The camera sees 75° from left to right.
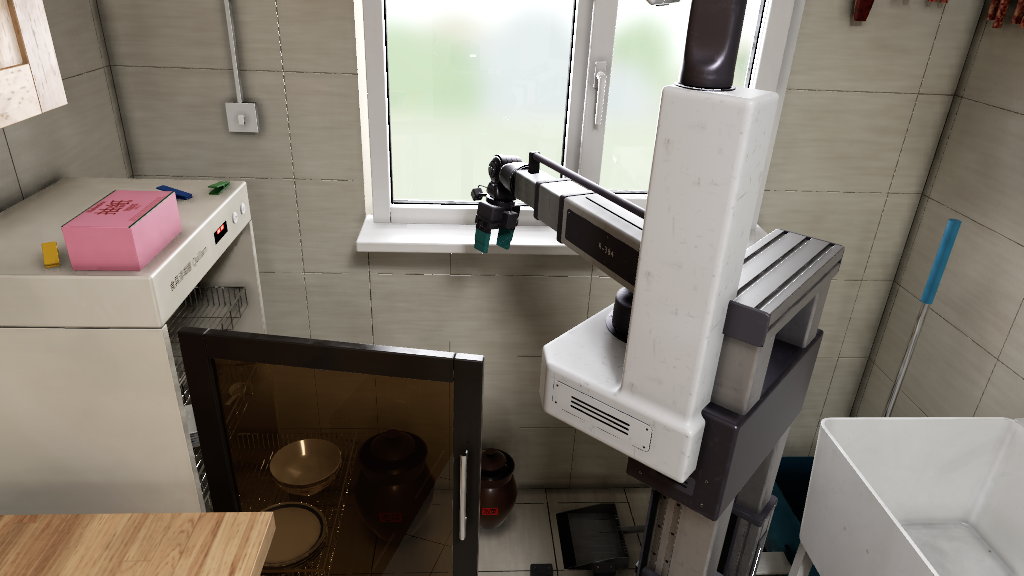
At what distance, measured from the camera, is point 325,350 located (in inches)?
45.11

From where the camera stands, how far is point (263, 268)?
2056 millimetres

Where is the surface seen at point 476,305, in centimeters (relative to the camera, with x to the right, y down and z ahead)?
(-11.4, 5.6, 215.7)

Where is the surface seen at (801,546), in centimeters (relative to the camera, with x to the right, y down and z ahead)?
(72.5, 64.7, 167.4)

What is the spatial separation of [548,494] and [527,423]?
1.043ft

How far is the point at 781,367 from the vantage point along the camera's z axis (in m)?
1.01

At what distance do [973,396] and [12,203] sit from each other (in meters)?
2.42

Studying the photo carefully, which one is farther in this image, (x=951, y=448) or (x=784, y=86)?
(x=784, y=86)

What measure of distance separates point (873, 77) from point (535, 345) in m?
1.28

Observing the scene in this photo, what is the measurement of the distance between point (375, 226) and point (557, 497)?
1.24 m

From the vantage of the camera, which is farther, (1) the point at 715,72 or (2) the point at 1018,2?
(2) the point at 1018,2

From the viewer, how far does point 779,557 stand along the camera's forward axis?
211.0cm

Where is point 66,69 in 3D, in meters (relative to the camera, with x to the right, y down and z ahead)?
(-1.053, -0.517, 1.581)

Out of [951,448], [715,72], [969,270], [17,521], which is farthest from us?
[969,270]

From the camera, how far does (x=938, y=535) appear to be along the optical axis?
1653 mm

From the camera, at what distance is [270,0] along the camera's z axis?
172.8 cm

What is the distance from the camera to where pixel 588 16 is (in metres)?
1.72

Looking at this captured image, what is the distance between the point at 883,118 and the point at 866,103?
7.6 centimetres

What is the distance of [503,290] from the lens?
2139 mm

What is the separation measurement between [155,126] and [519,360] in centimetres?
129.2

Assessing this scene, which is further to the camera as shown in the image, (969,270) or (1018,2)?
(969,270)

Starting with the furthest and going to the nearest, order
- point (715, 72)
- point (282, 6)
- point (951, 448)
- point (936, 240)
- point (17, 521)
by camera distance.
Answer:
point (936, 240)
point (282, 6)
point (951, 448)
point (17, 521)
point (715, 72)

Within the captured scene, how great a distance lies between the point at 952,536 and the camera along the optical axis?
165.2cm
